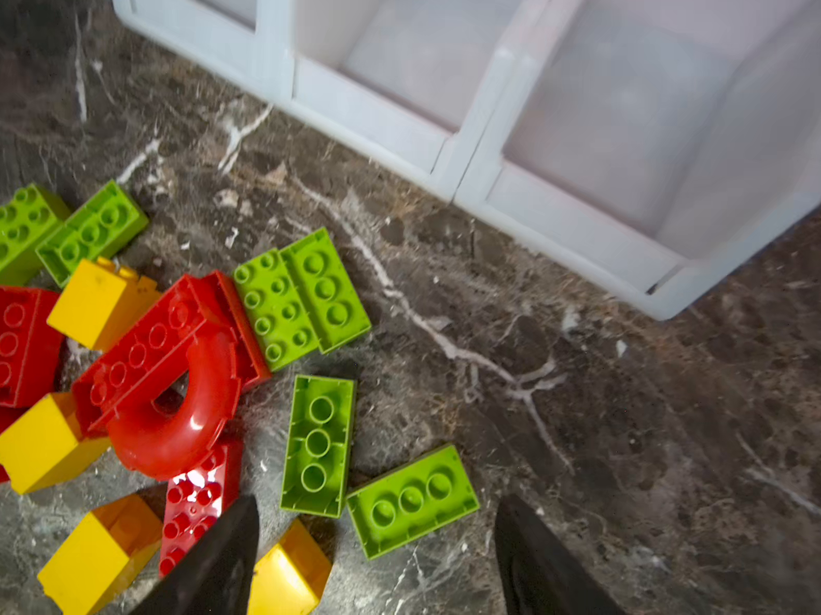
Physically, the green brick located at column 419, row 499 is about 0.06 m in length.
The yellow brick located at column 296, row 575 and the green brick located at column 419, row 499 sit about 0.07 m from each other.
